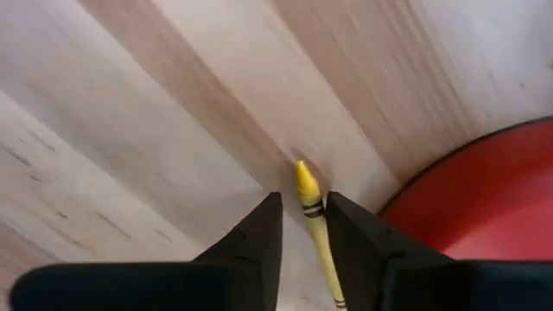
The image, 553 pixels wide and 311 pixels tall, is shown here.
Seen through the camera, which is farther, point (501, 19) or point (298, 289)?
point (298, 289)

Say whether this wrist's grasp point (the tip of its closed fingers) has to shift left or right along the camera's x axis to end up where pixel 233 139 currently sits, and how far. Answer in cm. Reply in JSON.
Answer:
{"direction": "left", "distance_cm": 2.9}

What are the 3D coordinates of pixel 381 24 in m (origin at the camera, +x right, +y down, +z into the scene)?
(0.031, -0.041, 0.088)

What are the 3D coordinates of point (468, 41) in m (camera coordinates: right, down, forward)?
(0.061, -0.037, 0.090)

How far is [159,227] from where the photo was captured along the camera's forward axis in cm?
12.7

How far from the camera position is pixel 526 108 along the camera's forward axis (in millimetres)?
101

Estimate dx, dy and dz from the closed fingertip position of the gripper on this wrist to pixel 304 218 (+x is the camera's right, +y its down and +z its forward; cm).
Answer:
(0.0, 1.0, 1.6)

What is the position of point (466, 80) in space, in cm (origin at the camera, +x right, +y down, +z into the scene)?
(6.4, -2.6, 9.6)

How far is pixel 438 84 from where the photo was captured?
96 mm

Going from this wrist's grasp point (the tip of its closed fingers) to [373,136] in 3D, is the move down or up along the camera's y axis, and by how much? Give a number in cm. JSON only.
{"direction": "up", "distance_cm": 2.6}

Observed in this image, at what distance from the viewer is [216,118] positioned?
0.336ft

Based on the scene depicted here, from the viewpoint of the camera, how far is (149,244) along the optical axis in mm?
132

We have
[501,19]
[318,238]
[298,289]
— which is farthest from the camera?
[298,289]

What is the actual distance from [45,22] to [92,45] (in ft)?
0.046

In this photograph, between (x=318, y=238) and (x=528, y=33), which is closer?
(x=528, y=33)

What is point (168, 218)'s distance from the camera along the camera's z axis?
124 mm

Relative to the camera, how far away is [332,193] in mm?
103

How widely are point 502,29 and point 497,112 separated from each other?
2.9 cm

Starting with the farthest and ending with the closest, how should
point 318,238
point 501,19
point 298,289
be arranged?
point 298,289 > point 318,238 > point 501,19

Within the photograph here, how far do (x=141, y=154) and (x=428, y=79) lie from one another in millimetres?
109

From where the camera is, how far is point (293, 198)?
0.392 feet

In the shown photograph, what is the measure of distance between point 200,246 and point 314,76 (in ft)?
0.309

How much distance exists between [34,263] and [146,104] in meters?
0.110

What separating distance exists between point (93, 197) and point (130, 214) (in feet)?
0.054

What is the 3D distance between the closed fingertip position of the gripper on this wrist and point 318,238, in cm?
2.5

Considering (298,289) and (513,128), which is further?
(298,289)

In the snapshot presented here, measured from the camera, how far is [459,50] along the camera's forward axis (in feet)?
0.299
